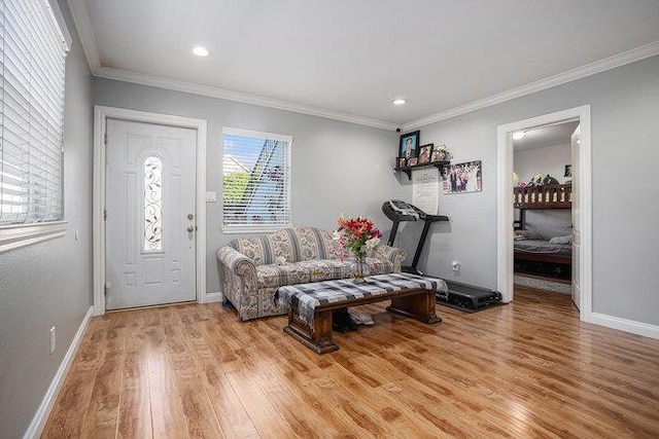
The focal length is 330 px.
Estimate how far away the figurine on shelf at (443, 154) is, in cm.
475.0
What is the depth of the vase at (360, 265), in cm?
312.9
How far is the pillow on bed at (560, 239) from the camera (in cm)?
545.3
